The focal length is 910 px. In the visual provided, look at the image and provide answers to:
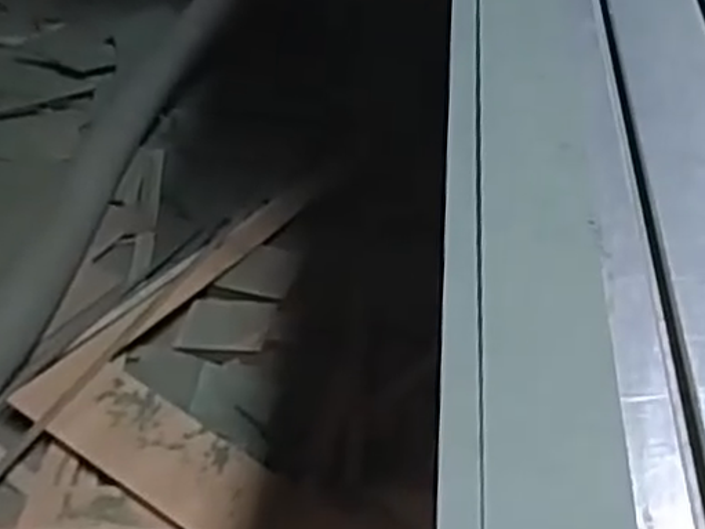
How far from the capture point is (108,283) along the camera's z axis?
1.861 metres

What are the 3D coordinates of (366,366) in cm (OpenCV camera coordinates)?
(3.6, 17.7, 168.7)

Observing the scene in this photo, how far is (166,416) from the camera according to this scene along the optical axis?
1.619 metres

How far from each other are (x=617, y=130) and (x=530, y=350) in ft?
0.937

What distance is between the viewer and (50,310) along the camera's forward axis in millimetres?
1796

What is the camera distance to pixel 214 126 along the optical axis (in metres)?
2.199

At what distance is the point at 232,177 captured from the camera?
223.3cm

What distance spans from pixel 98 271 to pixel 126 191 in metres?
0.208

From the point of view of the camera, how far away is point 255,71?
2.198m

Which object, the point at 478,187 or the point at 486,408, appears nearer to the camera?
the point at 486,408

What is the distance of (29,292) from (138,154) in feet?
1.318

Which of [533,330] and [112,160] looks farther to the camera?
[112,160]

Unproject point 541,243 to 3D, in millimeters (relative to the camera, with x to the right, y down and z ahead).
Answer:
(161, -17, 762)

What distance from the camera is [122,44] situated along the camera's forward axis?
237.2 centimetres

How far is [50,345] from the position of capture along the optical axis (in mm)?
1736

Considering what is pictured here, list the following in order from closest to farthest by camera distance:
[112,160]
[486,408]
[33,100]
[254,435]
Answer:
1. [486,408]
2. [254,435]
3. [112,160]
4. [33,100]

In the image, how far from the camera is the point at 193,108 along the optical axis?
7.142 ft

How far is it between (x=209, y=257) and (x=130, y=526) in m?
0.556

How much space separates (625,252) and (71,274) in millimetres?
1325

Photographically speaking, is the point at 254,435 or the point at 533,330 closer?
the point at 533,330

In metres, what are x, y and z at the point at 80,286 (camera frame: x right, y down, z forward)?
(-0.477, 0.030, 1.844)

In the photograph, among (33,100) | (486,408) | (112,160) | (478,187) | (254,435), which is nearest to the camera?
(486,408)

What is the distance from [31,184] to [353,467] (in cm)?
91.9
